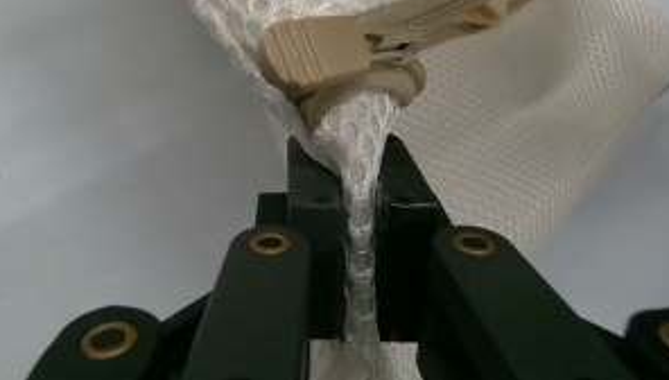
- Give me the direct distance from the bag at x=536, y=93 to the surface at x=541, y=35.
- Around 3.6 cm
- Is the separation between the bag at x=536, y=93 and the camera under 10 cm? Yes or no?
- No
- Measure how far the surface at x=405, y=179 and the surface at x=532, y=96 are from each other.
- Around 15.1 cm
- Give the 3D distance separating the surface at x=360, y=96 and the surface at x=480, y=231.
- Around 3.5 cm
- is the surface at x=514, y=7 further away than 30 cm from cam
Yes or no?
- No
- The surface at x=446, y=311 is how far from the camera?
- Around 7.1 cm
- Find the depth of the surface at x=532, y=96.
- Around 21.7 cm
